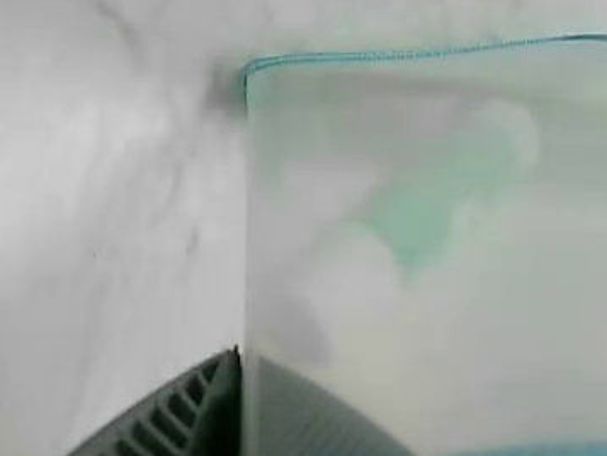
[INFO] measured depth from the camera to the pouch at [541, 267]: 25.2 cm.
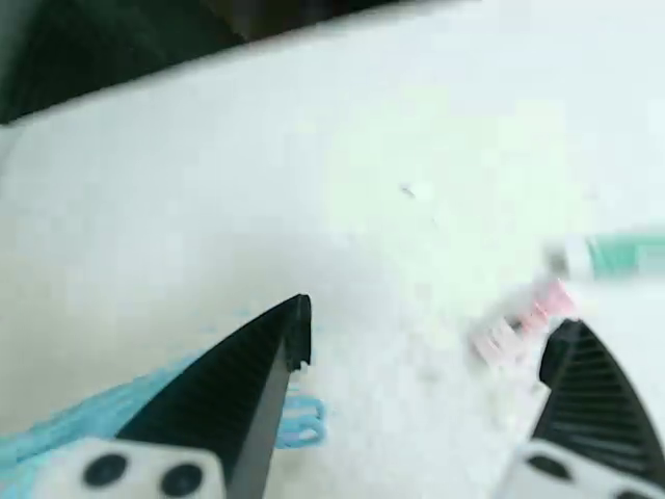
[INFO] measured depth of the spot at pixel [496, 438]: 26.1 cm.
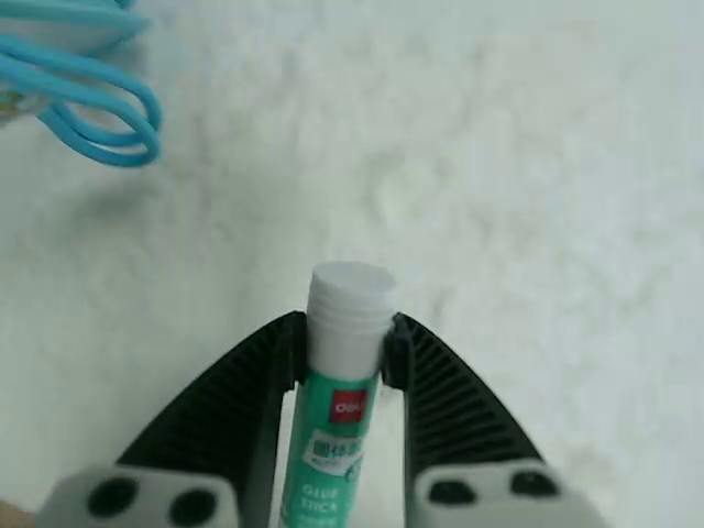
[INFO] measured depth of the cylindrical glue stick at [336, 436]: 13.3 cm.
